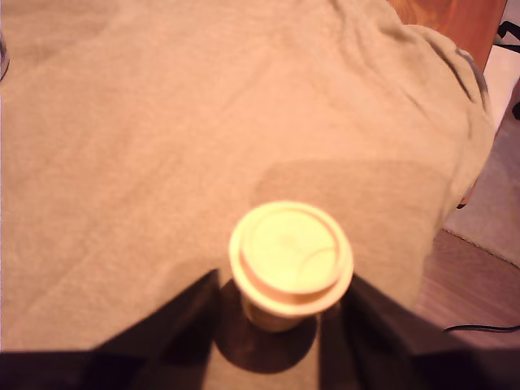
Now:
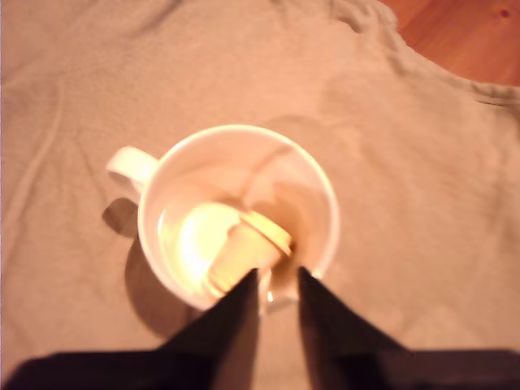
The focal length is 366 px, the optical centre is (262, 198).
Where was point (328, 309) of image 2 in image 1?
on the gripper
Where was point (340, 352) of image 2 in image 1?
on the gripper
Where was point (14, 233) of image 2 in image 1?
out of view
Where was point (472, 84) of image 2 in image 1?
out of view
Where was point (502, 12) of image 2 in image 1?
out of view
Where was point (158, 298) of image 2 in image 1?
out of view
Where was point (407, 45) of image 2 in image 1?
out of view
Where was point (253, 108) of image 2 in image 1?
out of view
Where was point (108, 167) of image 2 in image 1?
out of view
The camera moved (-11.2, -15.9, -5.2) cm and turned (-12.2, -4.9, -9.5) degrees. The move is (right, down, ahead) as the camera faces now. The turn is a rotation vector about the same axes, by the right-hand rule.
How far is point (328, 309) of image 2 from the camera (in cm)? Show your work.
Same point in image 1: it moves with the camera, so can't triangulate
Estimated depth ≈ 9.5 cm
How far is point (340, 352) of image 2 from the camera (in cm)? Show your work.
Same point in image 1: it moves with the camera, so can't triangulate
Estimated depth ≈ 7.5 cm
